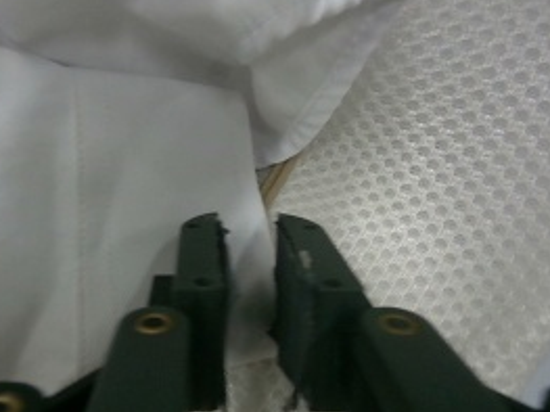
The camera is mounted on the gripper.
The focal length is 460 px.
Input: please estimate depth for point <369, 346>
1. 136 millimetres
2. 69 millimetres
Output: 2.
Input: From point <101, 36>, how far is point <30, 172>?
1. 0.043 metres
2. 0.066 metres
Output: 1.
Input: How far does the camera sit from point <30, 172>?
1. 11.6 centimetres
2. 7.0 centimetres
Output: 1.
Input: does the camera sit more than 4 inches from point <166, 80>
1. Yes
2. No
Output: 1.
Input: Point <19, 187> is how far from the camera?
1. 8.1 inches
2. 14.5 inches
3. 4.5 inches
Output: 3.
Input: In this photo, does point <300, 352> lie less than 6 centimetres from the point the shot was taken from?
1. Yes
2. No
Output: 2.
